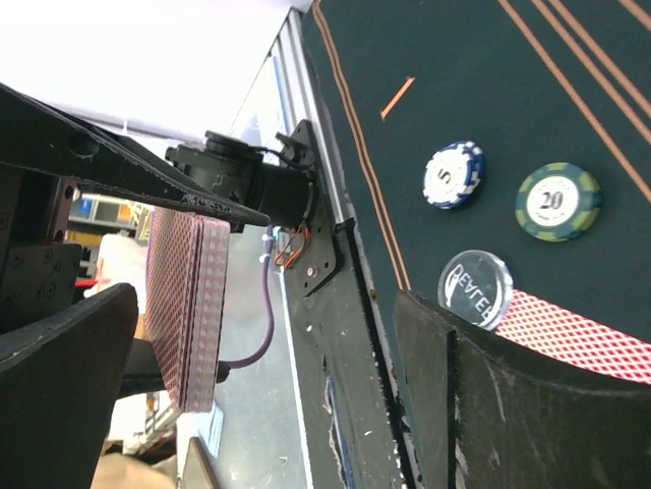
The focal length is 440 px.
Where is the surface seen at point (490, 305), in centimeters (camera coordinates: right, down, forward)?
(9.5, 3.5, 26.3)

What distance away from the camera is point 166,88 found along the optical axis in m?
0.68

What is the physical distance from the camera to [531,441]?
69 mm

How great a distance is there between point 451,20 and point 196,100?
49.2cm

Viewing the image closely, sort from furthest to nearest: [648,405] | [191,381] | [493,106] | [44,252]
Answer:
[493,106] > [44,252] > [191,381] > [648,405]

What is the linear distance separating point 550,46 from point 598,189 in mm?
92

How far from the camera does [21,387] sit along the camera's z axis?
78 millimetres

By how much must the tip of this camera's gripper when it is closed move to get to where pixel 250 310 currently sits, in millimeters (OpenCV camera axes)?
(-77, 68, 417)

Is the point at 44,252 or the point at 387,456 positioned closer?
the point at 44,252

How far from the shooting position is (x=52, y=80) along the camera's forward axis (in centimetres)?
62.3

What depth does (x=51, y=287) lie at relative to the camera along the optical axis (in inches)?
6.76

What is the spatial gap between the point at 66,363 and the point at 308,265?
0.35m

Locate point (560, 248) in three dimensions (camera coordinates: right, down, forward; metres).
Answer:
(0.120, 0.002, 0.236)

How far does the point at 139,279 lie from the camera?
63.0 centimetres

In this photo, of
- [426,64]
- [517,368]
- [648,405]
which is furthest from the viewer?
[426,64]

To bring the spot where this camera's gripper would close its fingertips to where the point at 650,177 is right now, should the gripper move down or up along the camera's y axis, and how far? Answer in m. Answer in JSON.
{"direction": "up", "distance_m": 0.047}

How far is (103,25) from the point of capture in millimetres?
570

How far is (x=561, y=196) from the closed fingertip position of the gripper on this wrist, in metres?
0.17

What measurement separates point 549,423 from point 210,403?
10.2 centimetres

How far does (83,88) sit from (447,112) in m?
0.59

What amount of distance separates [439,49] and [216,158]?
198 mm

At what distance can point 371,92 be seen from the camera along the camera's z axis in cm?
40.5

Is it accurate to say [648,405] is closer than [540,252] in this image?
Yes

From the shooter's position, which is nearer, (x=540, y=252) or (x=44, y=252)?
(x=44, y=252)

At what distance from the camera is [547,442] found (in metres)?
0.07

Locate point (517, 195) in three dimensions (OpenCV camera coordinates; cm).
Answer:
(10.9, -2.8, 26.2)

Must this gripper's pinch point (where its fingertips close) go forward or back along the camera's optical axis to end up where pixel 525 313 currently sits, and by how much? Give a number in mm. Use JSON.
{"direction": "forward", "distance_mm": 99}
